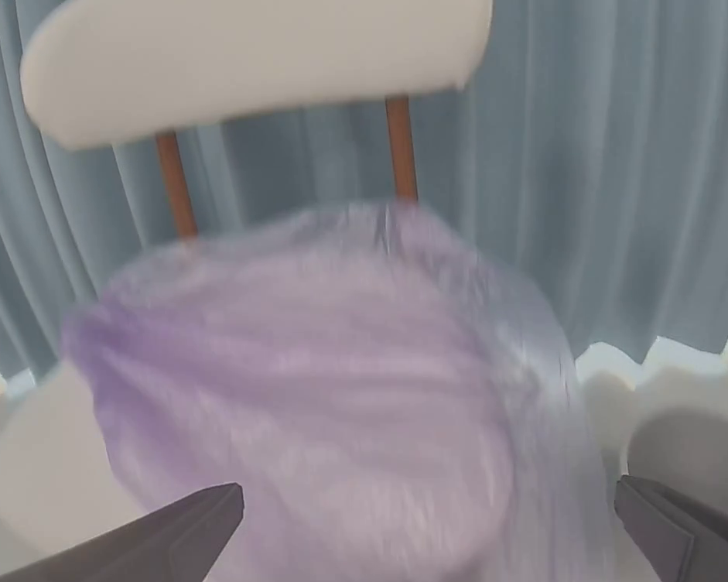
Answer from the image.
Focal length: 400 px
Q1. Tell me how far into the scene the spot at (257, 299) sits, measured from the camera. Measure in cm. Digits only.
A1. 31.2

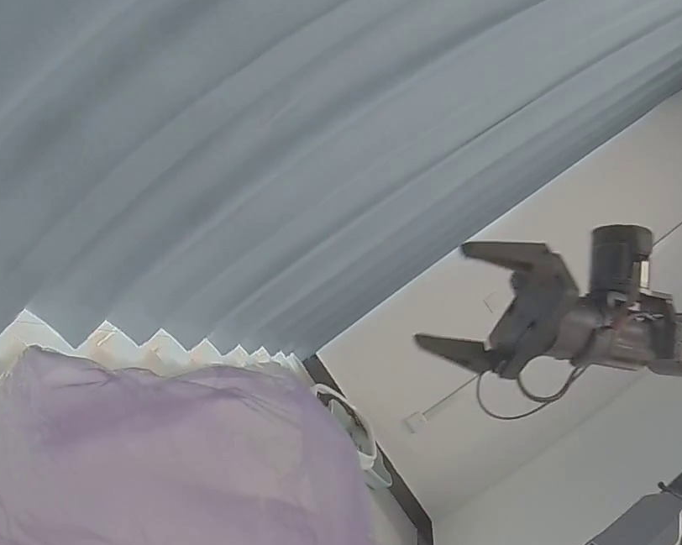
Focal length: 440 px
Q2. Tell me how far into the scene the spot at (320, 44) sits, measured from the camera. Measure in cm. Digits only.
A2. 51.9

